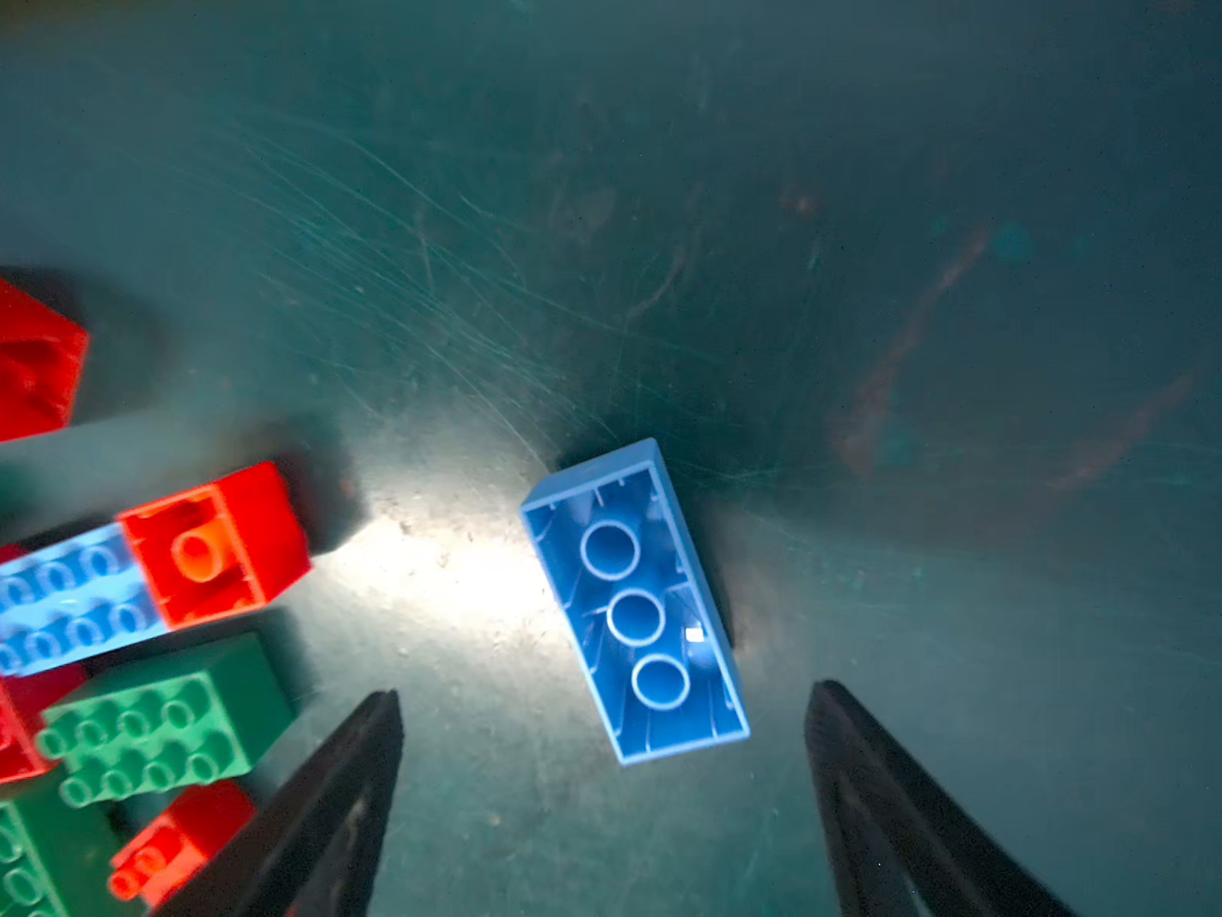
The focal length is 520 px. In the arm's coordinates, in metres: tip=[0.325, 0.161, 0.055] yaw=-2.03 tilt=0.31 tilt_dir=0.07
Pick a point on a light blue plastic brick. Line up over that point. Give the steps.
Light blue plastic brick: pixel (605, 520)
Spot straight below the gripper: (591, 650)
Gap right in the image: about 0.003 m
Gap up in the image: about 0.028 m
Image right, in the arm's axes = (cos(yaw), sin(yaw)) = (cos(-2.03), sin(-2.03)) = (-0.443, -0.896)
Image up, in the arm's axes = (-sin(yaw), cos(yaw)) = (0.896, -0.443)
Move = gap right * image right + gap up * image up = 0.003 * (-0.443, -0.896) + 0.028 * (0.896, -0.443) = (0.024, -0.015) m
New position = tip + move = (0.325, 0.161) + (0.024, -0.015) = (0.349, 0.146) m
Distance to move = sqrt(0.024^2 + (-0.015)^2) = 0.028 m
Already lined up (within 0.02 m)? 0.028 >= 0.02, so no
